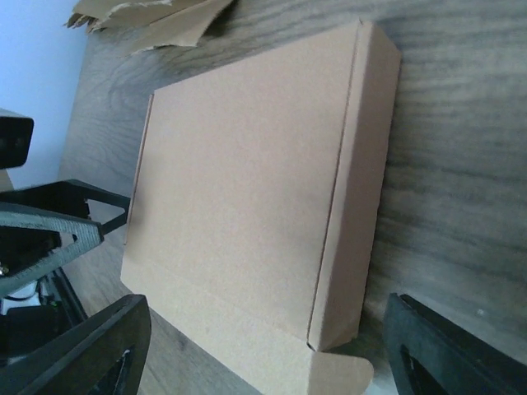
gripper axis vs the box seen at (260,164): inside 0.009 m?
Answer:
no
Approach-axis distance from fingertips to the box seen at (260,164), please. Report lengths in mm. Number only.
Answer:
78
